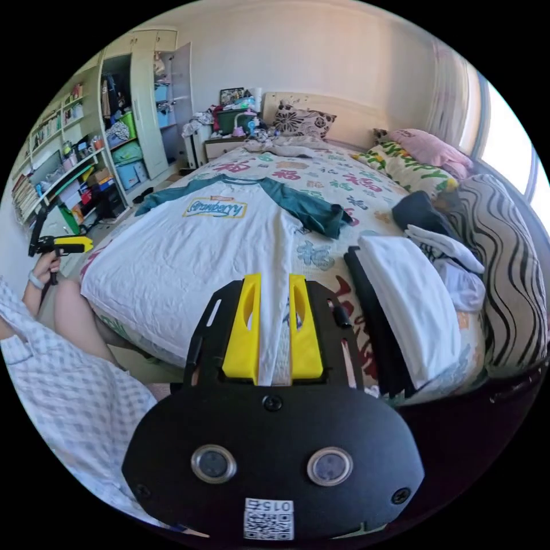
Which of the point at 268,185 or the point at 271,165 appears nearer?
the point at 268,185

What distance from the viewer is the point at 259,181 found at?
20.28 inches

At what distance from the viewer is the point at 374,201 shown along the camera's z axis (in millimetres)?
485

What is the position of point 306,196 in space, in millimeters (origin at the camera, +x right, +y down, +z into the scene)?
(92, -250, 443)

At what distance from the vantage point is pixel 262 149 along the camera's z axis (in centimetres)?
84.3

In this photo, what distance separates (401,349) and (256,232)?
13.43 inches

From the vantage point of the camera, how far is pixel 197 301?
9.77 inches

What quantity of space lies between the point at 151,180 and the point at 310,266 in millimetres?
2332

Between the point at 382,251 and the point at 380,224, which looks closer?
the point at 382,251

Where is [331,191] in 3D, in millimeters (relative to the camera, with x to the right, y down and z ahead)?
(191, -303, 491)

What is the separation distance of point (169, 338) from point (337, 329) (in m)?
0.269

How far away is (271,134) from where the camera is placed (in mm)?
1110

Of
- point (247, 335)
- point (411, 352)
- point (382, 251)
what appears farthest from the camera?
point (382, 251)

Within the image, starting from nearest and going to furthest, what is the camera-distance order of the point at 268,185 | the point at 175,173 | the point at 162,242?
1. the point at 162,242
2. the point at 268,185
3. the point at 175,173

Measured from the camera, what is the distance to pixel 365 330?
9.04 inches

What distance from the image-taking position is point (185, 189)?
0.482 m

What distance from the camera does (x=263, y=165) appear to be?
0.650 metres

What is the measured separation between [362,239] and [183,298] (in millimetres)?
321

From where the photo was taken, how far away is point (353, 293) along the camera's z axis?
0.887 feet

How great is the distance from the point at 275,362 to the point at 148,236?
42.8 centimetres

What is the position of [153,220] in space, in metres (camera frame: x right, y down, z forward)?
(-0.368, -0.178, 0.383)

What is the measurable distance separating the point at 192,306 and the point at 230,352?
8.37 inches
